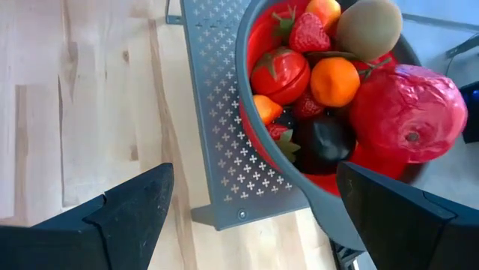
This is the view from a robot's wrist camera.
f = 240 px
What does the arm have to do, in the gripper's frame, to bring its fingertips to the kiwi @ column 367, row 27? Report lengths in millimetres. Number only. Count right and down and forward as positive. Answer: [93, -67, 116]
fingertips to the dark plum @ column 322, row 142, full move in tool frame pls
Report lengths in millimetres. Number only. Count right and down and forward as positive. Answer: [60, 22, 91]
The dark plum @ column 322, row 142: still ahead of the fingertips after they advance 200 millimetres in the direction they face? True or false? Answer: false
